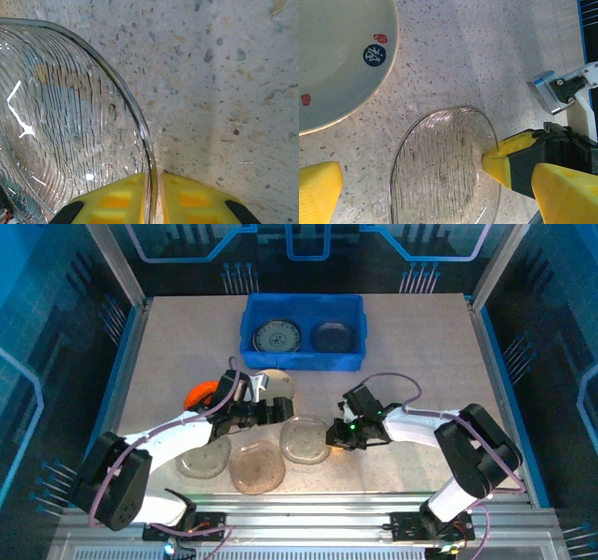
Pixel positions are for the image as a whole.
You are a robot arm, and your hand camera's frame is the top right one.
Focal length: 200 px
fingers to the cream plate at pixel (320, 54) forward along the approach axis ... 6.5 cm
the cream plate at pixel (320, 54) left-right relation to gripper ... left
wrist cam up-down from the tool axis to the cream plate at pixel (320, 54) ... 3.9 cm up
